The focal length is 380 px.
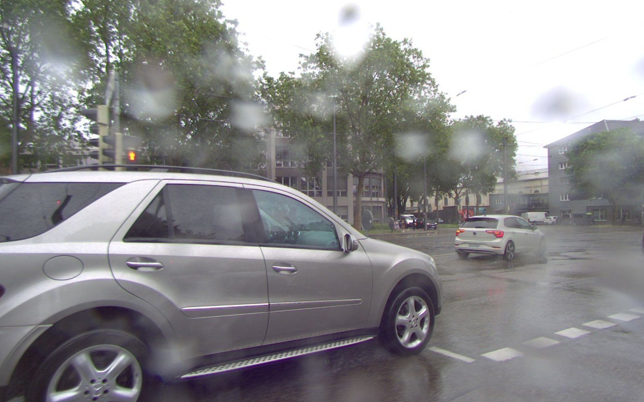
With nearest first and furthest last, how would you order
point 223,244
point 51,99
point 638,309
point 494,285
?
point 223,244
point 638,309
point 494,285
point 51,99

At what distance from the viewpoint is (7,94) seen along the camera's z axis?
32162 mm

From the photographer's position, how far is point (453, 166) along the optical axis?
225 feet

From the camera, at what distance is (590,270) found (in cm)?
952

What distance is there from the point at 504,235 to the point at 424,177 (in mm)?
65484

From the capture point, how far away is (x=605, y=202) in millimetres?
64135

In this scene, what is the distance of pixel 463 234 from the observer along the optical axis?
40.2 ft

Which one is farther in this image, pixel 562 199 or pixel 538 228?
pixel 562 199

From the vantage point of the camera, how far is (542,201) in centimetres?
7793

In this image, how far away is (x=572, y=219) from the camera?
63.2 m

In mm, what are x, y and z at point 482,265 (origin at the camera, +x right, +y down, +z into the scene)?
(4916, 1919, 11802)

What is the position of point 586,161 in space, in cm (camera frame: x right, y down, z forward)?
(3767, -537, 5554)

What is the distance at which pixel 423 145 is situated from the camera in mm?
38778

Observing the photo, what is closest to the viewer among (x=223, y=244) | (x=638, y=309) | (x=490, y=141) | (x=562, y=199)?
(x=223, y=244)

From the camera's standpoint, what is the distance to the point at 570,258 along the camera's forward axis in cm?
1224

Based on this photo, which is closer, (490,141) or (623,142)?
(623,142)

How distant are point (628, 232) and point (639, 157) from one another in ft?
190

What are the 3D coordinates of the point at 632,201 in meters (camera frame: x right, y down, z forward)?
(51.36, 0.13, 64.71)

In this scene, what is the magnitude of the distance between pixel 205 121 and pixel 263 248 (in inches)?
1497

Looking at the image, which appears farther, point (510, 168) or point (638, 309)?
point (510, 168)

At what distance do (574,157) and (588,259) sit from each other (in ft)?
177

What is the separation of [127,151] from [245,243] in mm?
6627

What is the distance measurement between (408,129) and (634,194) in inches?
1532
